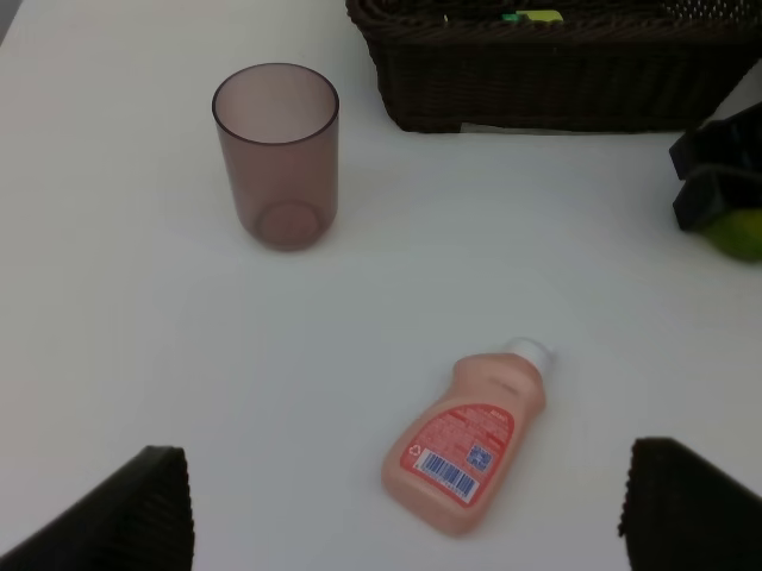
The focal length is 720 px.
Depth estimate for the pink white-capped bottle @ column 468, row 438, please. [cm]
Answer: 36.3
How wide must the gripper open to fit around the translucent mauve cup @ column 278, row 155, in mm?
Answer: 64
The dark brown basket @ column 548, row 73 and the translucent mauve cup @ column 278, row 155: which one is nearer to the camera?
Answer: translucent mauve cup
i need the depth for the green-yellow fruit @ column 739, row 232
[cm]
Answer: 44.8
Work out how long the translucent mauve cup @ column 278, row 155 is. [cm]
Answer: 11.1
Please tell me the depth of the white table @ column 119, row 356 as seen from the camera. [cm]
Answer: 41.5
